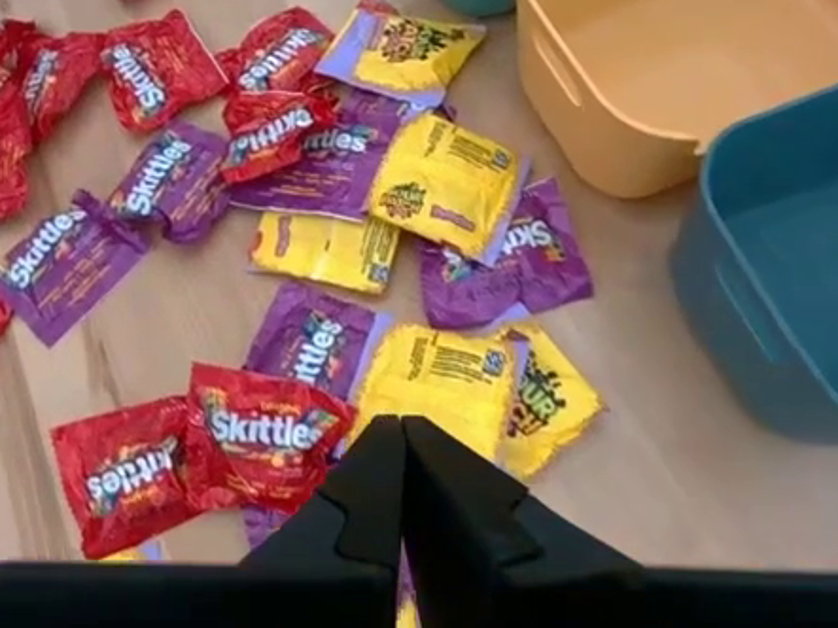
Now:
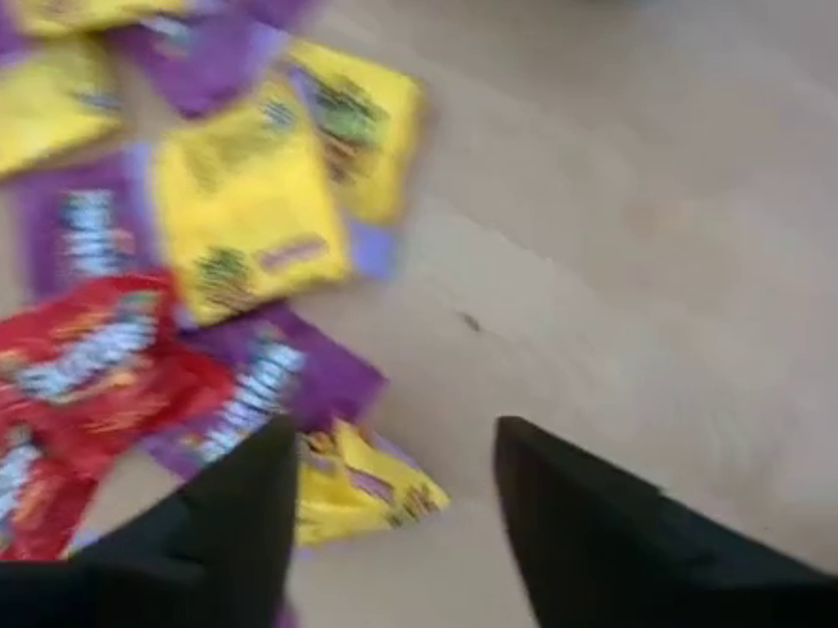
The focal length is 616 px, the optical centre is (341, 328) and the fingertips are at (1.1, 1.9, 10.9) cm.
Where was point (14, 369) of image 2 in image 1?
[212, 404]
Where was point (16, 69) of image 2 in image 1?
[338, 218]
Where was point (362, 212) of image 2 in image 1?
[510, 462]
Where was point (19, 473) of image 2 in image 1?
[149, 471]
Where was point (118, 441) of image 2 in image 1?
[232, 498]
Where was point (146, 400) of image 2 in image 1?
[279, 485]
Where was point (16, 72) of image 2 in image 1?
[336, 220]
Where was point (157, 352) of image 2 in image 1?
[308, 458]
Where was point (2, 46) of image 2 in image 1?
[342, 201]
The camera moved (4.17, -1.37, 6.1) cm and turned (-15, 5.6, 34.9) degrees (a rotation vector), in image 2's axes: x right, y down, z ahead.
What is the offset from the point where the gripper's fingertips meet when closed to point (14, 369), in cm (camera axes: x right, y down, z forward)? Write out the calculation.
Same point in image 1: (212, 404)
Lens distortion: small
With the camera's turn undone = (212, 404) rotated by (15, -5.6, -34.9) degrees = (173, 331)
Parallax in x = 173 − 14 = 159 px
Pixels from centre = 173 − 341 = -168 px
Depth = (focal length × move right − pixels from centre × move ahead) ÷ parallax = (616 × 4.17 − (-168) × 6.1) ÷ 159 = (2568.72 − (-1024.8)) ÷ 159 = 3593.52 ÷ 159 = 22.6 cm
Right of the camera = (x − centre x) × depth ÷ focal length = (14 − 341) × 22.6 ÷ 616 = -12.0 cm
Down from the camera = (y − centre y) × depth ÷ focal length = (369 − 328) × 22.6 ÷ 616 = 1.5 cm
From the fingertips = (right, down, depth) − fingertips = (-12.0, 1.5, 22.6) − (1.1, 1.9, 10.9) = (-13.1, -0.4, 11.7) cm
Would the fingertips close on that exact spot? no
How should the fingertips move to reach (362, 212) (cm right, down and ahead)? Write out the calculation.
Same point in image 1: (510, 462)
Lens distortion: small
With the camera's turn undone = (510, 462) rotated by (15, -5.6, -34.9) degrees = (447, 207)
Parallax in x = 447 − 362 = 85 px
Pixels from centre = 447 − 341 = 106 px
Depth = (focal length × move right − pixels from centre × move ahead) ÷ parallax = (616 × 4.17 − 106 × 6.1) ÷ 85 = (2568.72 − 646.6) ÷ 85 = 1922.12 ÷ 85 = 22.6 cm
Right of the camera = (x − centre x) × depth ÷ focal length = (362 − 341) × 22.6 ÷ 616 = 0.8 cm
Down from the camera = (y − centre y) × depth ÷ focal length = (212 − 328) × 22.6 ÷ 616 = -4.3 cm
From the fingertips = (right, down, depth) − fingertips = (0.8, -4.3, 22.6) − (1.1, 1.9, 10.9) = (-0.3, -6.2, 11.7) cm
Would the fingertips close on that exact spot? no
